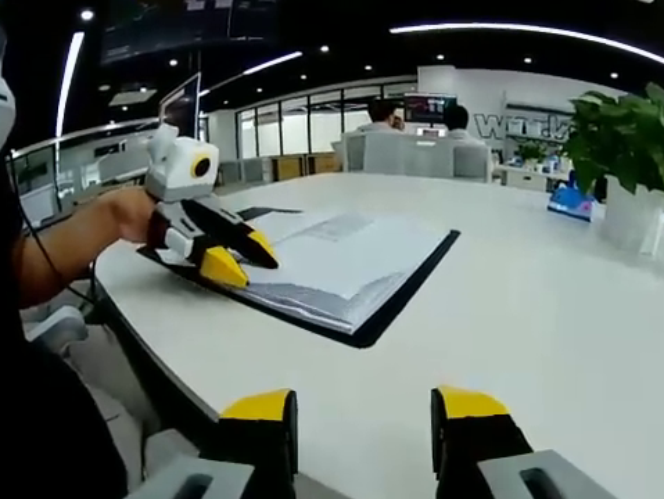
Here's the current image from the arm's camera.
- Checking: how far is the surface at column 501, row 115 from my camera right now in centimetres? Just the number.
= 397.3
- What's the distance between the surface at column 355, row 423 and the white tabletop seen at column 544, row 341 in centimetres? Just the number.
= 15.6
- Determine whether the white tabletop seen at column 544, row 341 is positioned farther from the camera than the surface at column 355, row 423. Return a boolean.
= True
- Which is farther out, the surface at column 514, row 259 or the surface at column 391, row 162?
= surface at column 391, row 162
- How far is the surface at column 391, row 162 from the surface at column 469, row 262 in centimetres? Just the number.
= 119.8
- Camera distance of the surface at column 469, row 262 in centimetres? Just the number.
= 32.3
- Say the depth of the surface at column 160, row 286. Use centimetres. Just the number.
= 31.5
